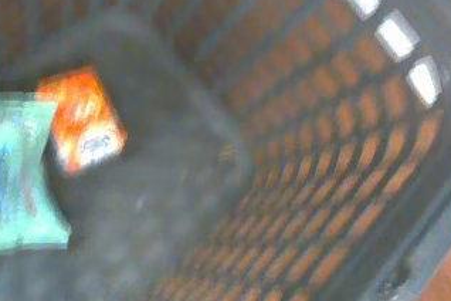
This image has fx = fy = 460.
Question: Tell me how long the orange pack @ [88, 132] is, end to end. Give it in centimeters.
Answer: 8.6

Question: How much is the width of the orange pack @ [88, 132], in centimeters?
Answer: 5.8

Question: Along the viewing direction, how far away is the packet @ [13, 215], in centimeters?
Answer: 38.4

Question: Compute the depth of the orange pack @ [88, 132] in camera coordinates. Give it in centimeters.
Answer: 41.2

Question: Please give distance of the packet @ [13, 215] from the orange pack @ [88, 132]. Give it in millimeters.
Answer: 95

